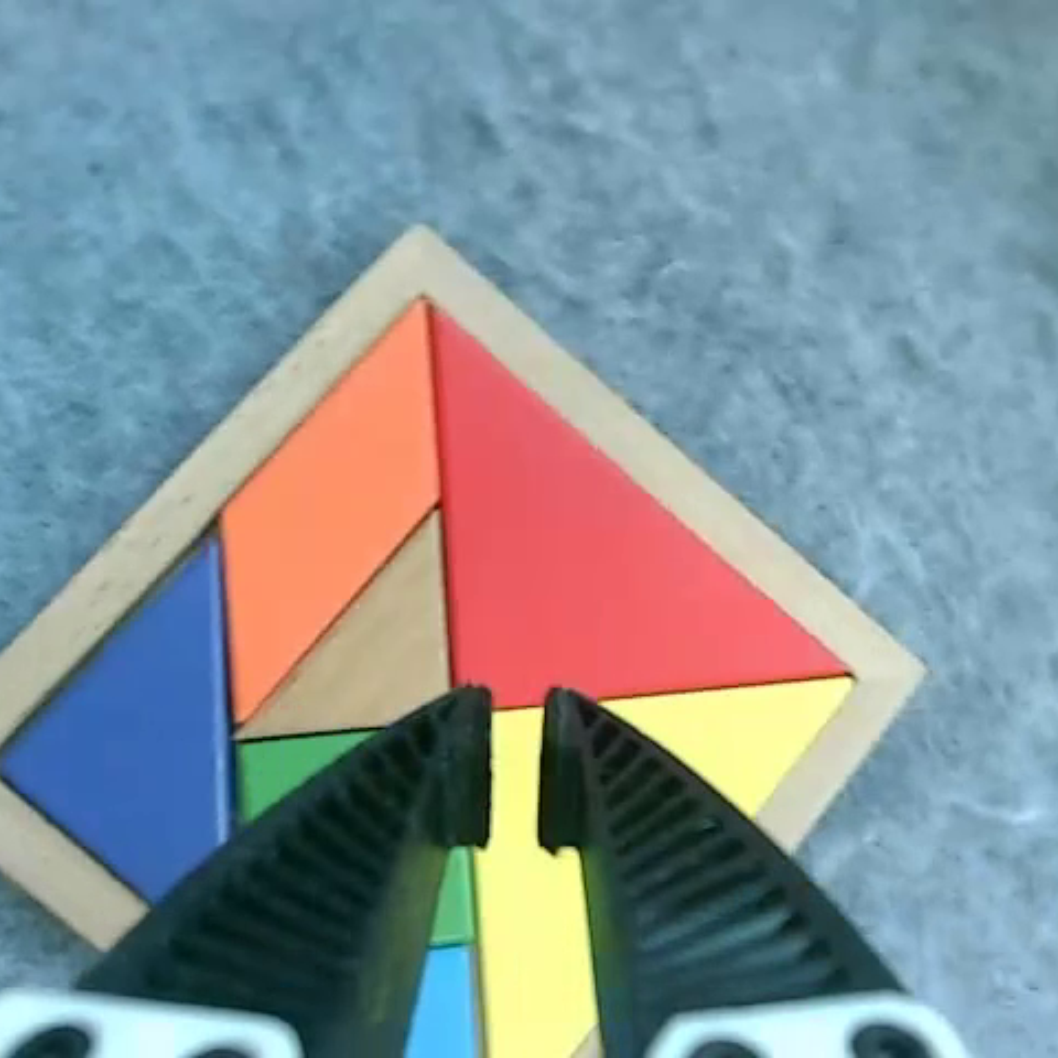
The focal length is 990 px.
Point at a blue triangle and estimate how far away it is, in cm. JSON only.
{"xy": [122, 759], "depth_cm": 15.3}
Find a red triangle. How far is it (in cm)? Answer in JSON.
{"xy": [583, 589], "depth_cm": 16.6}
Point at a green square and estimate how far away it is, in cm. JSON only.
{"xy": [274, 765], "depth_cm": 15.5}
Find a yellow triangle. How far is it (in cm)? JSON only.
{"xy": [739, 737], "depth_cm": 16.8}
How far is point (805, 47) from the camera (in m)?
0.193
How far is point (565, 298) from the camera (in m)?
0.180
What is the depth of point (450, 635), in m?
0.161
